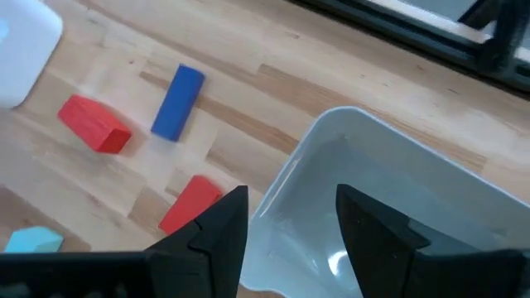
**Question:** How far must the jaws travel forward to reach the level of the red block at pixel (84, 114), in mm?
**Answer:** 161 millimetres

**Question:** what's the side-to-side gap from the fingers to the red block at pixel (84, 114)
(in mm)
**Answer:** 195 millimetres to the left

